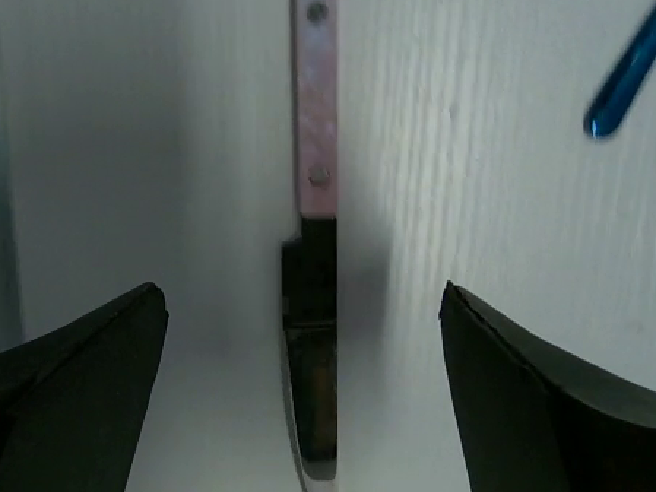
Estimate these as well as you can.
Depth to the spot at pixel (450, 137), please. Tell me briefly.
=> The depth of the spot at pixel (450, 137) is 17.7 centimeters.
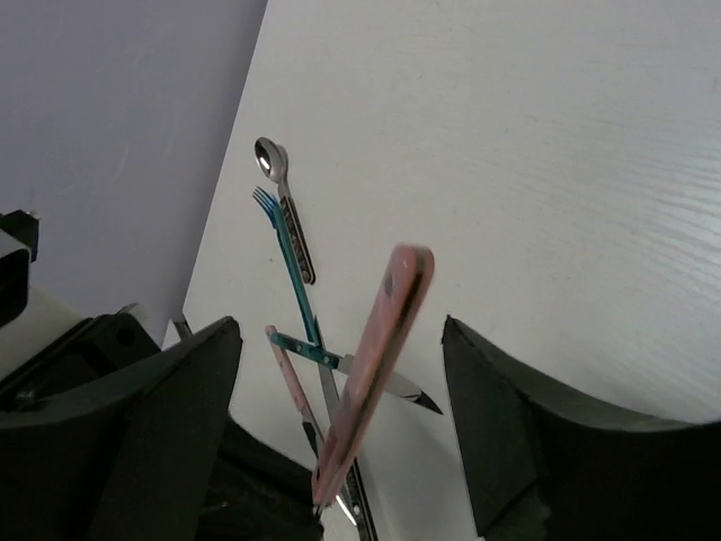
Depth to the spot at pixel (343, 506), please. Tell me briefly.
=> The depth of the spot at pixel (343, 506) is 37.0 centimeters.
